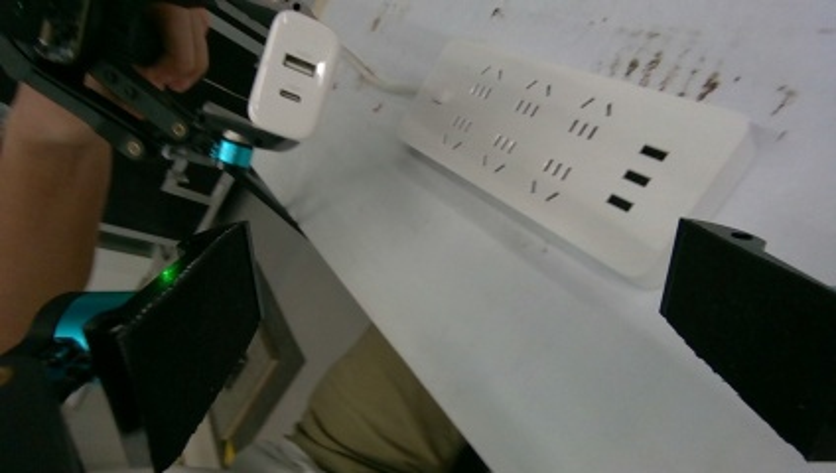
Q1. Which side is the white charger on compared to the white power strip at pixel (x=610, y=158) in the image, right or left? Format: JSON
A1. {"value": "left"}

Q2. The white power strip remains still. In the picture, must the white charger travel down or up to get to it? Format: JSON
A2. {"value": "down"}

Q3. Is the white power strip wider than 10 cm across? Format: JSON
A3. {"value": false}

